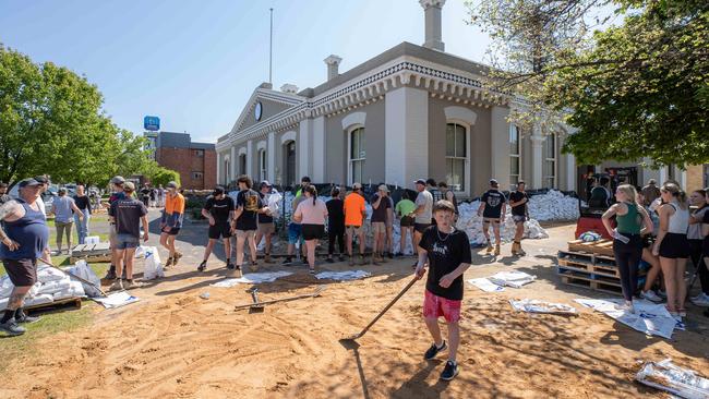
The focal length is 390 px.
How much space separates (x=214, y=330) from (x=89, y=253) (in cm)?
581

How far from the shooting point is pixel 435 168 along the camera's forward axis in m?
12.0

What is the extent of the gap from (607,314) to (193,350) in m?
5.23

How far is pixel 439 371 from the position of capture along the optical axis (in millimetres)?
3635

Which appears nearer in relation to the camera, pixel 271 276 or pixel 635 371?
pixel 635 371

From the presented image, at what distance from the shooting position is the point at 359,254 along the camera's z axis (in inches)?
373

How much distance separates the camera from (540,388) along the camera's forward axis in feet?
11.0

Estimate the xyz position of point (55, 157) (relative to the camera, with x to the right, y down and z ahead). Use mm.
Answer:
(-15159, -2126, 19562)

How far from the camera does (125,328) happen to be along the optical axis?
4.80 metres

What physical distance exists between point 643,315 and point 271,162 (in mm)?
16443

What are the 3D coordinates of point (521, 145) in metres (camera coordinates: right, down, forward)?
(6.53, -2.11, 15.07)

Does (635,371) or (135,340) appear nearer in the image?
(635,371)

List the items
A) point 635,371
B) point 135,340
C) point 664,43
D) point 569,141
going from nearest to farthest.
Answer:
point 635,371, point 135,340, point 664,43, point 569,141

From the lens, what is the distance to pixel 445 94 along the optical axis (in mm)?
12094

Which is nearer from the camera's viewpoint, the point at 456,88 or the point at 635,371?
the point at 635,371

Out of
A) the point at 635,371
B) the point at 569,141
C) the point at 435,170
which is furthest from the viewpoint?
the point at 435,170

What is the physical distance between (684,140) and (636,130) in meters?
0.85

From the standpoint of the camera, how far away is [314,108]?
15391mm

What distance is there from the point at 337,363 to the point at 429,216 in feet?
16.6

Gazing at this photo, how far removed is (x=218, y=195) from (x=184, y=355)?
4389 mm

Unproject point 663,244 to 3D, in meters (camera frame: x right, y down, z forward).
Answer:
(4.13, 0.60, 5.16)

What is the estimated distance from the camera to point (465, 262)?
11.4 feet

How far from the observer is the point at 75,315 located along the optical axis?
17.2ft
